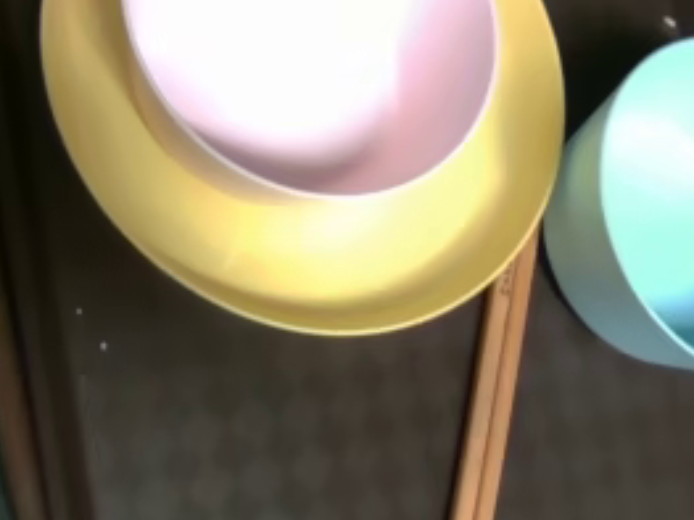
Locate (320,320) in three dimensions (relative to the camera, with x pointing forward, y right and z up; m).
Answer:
(0.281, -0.009, -0.020)

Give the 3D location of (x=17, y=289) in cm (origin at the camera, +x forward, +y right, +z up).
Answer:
(25.3, -10.2, -0.8)

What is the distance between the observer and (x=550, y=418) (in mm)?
325

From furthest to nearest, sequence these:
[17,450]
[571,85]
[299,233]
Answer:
[571,85], [299,233], [17,450]

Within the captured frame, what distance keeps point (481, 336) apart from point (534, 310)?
27mm

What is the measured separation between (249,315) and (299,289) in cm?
2.7

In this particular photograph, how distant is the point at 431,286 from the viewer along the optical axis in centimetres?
30.4

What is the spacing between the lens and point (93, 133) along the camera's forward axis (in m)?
0.271

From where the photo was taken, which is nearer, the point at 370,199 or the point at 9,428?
the point at 9,428

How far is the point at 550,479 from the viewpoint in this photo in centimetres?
31.9

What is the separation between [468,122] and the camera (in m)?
0.295

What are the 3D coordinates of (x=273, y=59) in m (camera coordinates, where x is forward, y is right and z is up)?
(0.309, -0.027, 0.070)

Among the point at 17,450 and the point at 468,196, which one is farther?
the point at 468,196

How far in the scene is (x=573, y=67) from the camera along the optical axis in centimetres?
36.8

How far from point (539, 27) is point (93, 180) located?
172 millimetres

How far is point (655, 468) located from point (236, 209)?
0.607 feet

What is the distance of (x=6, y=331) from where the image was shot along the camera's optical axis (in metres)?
0.248

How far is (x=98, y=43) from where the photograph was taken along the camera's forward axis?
279 millimetres

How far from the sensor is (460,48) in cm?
31.9

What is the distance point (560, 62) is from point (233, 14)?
0.443ft

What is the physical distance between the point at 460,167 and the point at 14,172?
6.18 inches

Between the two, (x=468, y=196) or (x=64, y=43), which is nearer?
(x=64, y=43)

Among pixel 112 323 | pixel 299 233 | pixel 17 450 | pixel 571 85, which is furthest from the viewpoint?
pixel 571 85
